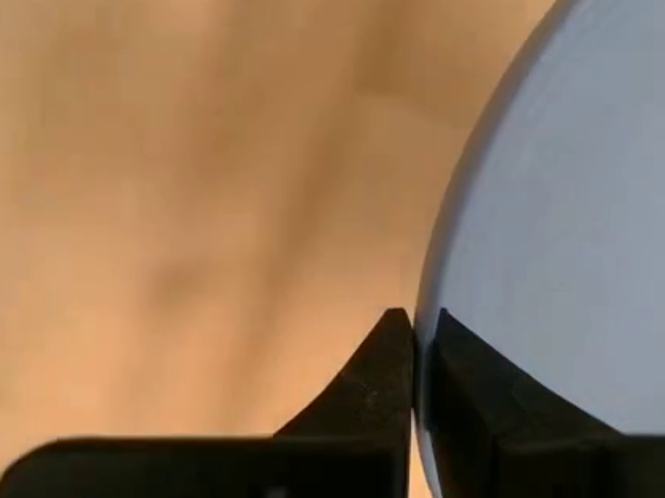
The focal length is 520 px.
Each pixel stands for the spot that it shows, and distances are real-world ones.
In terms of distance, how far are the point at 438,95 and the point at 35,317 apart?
0.488 ft

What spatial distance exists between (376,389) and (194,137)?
0.371 ft

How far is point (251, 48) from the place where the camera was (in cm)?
15.4

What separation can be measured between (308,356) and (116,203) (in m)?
0.088

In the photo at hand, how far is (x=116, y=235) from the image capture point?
0.527ft

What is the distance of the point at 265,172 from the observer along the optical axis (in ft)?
0.554

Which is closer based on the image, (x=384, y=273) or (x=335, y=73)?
(x=335, y=73)

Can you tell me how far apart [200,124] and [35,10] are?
1.91 inches

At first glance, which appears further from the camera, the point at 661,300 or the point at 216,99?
the point at 216,99

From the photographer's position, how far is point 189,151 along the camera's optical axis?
15.9cm

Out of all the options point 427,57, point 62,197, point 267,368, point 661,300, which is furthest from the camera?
point 267,368

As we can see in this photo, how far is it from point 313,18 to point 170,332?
0.112m

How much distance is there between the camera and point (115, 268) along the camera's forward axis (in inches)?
6.45

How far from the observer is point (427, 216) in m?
0.195

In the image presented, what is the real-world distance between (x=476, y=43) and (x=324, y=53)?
5.7cm

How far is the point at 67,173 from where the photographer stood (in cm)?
15.0

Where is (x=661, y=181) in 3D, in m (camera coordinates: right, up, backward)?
(0.078, 0.016, -0.116)

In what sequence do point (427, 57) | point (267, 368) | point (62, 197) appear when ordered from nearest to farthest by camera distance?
point (62, 197) < point (427, 57) < point (267, 368)

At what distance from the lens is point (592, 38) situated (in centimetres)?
9.6

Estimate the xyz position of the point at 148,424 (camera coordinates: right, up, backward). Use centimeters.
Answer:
(-6.4, -6.2, -18.7)

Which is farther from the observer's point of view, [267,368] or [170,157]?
[267,368]

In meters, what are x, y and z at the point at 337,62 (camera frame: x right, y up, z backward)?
(0.002, 0.060, -0.164)

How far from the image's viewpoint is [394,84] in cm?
17.2
